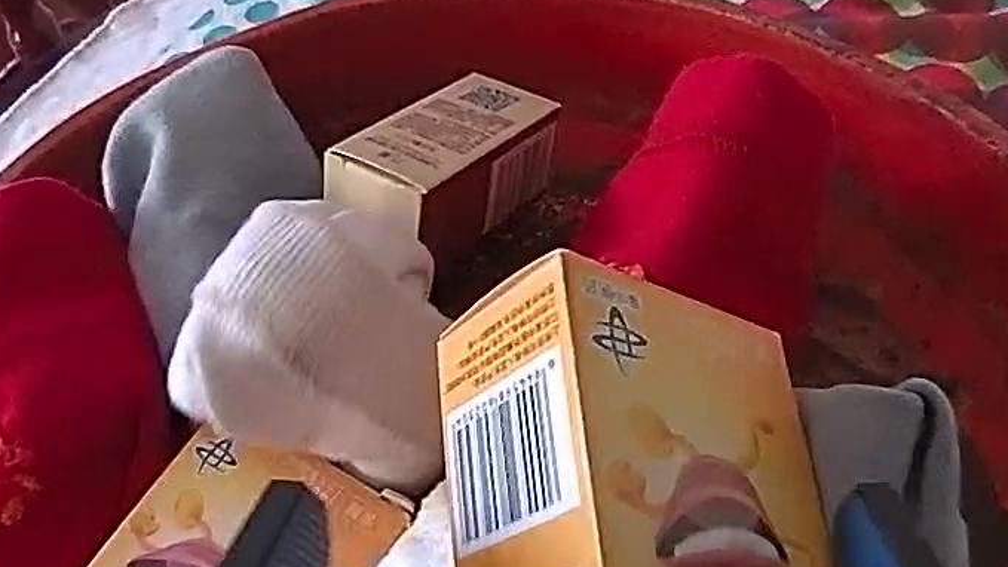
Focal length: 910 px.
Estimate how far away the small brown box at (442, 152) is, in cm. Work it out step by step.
Actual size ≈ 3.9 cm
Endpoints: (414, 103), (489, 234)
Size in pixels = √((489 − 414)² + (234 − 103)²) = 151 px
Distance from the camera = focal length × actual size ÷ size in pixels = 910 × 3.9 ÷ 151 = 23.5 cm
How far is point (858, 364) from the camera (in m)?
0.227
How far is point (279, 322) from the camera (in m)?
0.159
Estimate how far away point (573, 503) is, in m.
0.112
